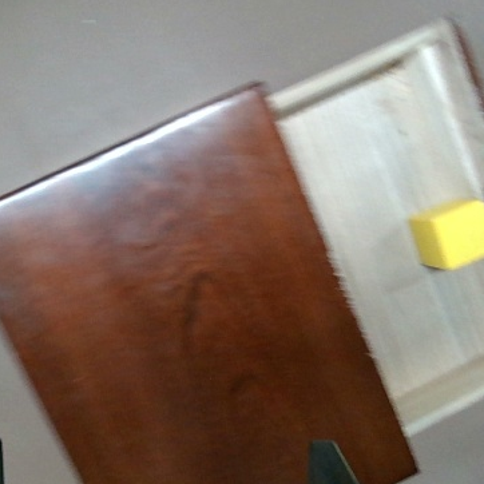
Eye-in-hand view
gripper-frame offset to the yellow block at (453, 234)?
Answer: right: 24cm, up: 6cm, forward: 30cm
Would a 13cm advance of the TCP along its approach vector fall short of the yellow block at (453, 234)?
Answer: yep
